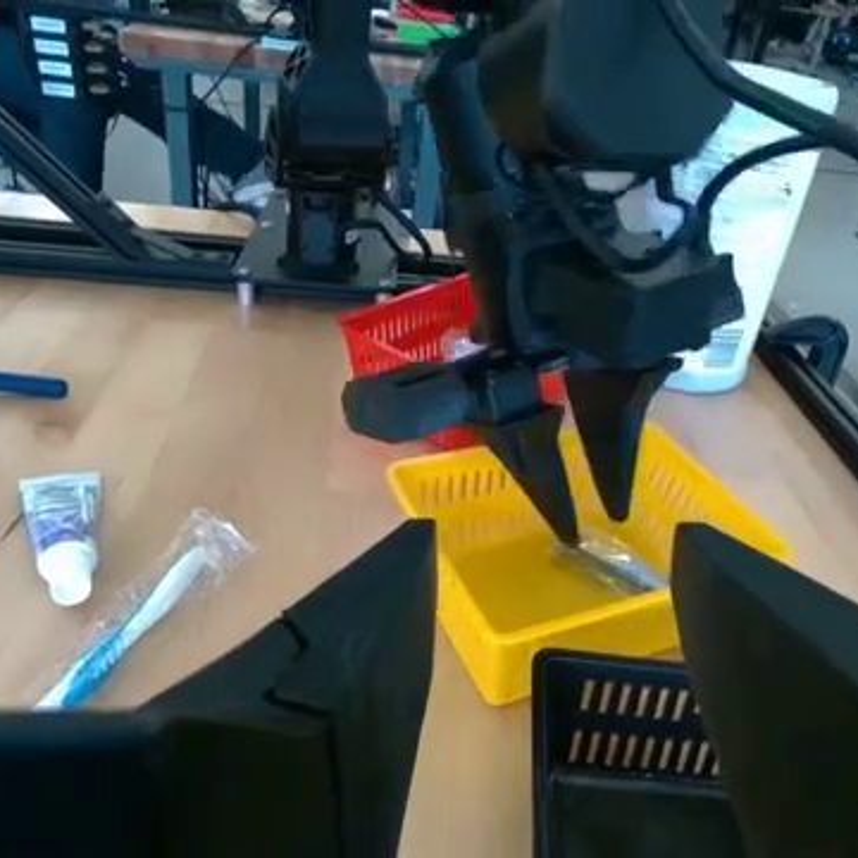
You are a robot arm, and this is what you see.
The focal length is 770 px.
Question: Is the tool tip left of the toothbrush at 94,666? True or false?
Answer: False.

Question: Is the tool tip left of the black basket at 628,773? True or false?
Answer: True.

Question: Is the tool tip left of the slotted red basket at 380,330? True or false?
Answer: False.

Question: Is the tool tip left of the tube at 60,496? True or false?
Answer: False.

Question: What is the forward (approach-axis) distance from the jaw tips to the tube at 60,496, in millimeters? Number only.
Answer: 247

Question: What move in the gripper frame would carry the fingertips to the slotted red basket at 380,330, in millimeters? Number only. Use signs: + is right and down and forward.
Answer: (-82, 62, 395)

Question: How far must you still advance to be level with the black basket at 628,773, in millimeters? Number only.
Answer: 133

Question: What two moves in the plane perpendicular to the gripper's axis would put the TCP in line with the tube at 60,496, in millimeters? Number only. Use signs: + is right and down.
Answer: (-223, 110)

